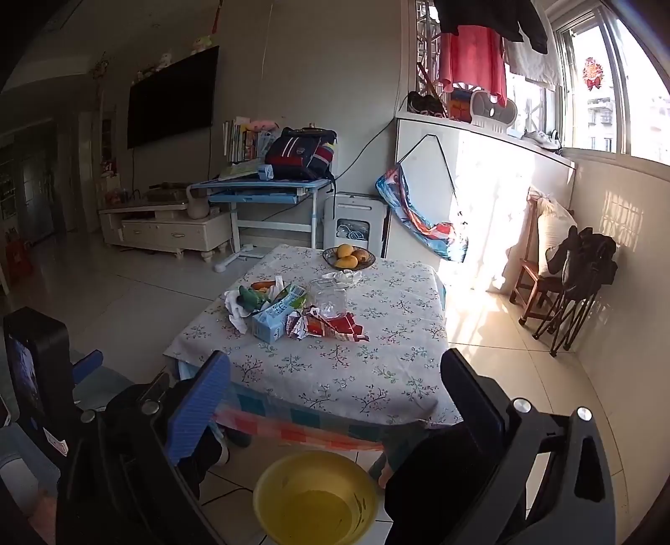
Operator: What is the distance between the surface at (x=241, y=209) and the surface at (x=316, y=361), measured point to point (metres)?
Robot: About 1.67 metres apart.
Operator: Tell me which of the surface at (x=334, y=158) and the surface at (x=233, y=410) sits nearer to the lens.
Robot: The surface at (x=233, y=410).
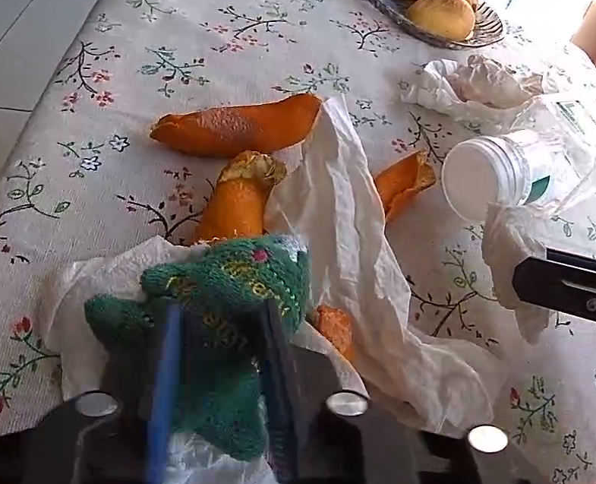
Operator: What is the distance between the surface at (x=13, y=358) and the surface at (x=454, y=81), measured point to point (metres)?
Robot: About 0.28 metres apart.
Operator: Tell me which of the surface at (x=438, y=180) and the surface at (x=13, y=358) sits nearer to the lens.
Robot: The surface at (x=13, y=358).
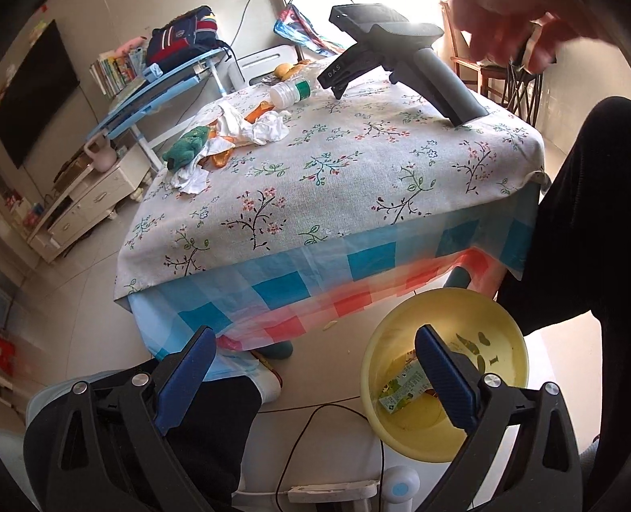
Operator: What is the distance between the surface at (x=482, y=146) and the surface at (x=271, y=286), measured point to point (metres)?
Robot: About 0.26 metres apart.
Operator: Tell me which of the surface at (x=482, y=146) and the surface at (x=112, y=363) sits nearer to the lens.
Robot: The surface at (x=482, y=146).
